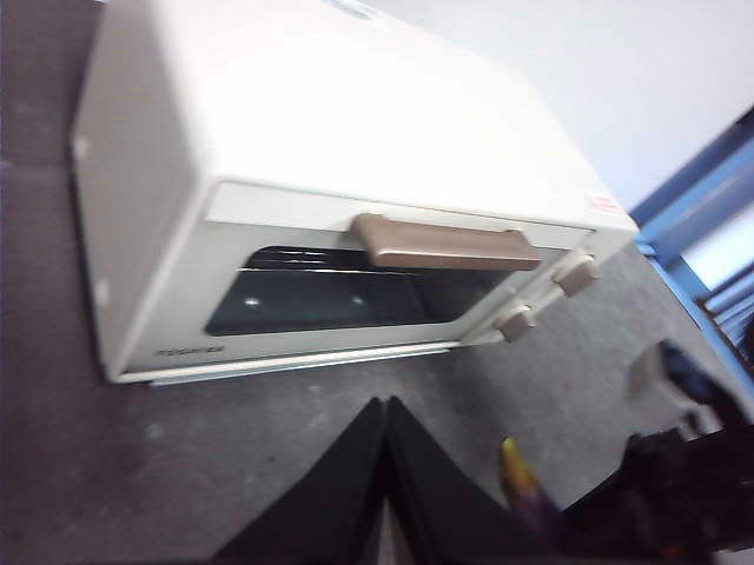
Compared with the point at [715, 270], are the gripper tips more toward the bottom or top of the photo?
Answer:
bottom
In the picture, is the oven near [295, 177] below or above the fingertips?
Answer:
above
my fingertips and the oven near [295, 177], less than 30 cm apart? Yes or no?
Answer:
yes
